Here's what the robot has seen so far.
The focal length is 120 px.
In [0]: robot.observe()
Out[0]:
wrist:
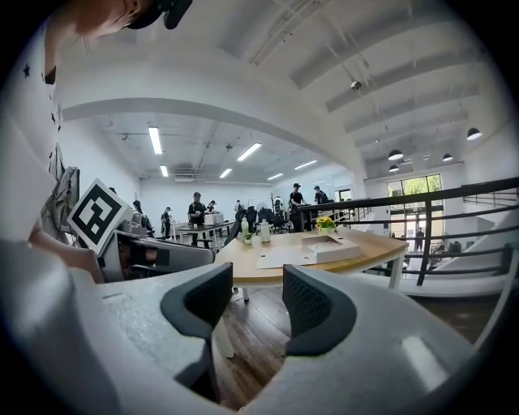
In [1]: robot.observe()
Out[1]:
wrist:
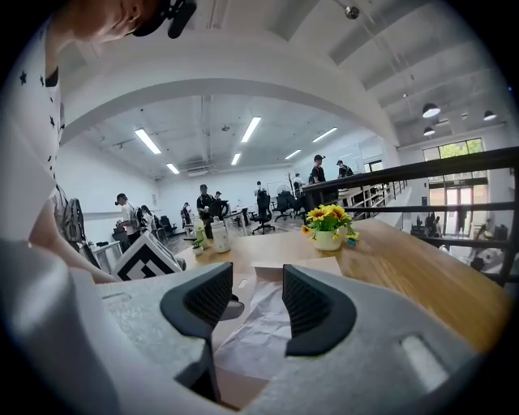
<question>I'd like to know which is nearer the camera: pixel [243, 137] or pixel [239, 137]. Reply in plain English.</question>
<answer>That's pixel [243, 137].</answer>
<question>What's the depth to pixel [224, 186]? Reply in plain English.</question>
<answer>Close to 5.67 metres.</answer>
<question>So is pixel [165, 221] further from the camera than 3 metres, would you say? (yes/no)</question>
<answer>Yes.</answer>
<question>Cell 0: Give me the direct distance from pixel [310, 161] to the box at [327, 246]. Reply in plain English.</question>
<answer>I get 5.53 metres.</answer>
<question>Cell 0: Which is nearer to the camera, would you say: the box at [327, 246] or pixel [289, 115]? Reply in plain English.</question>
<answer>The box at [327, 246], it seems.</answer>
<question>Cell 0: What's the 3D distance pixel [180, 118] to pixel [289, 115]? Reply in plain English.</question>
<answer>Straight line: 2.67 metres.</answer>
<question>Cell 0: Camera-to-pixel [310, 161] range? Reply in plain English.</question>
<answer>5.33 metres or so.</answer>
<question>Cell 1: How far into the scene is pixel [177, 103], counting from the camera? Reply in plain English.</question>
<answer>It's roughly 1.99 metres from the lens.</answer>
